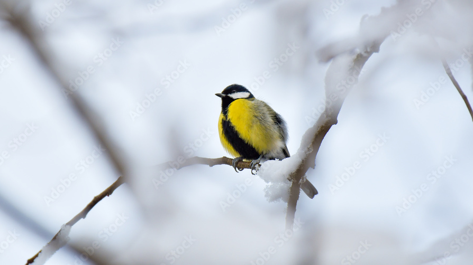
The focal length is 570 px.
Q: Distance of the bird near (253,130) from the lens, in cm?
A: 49.4 centimeters.
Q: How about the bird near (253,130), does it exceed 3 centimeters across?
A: Yes.
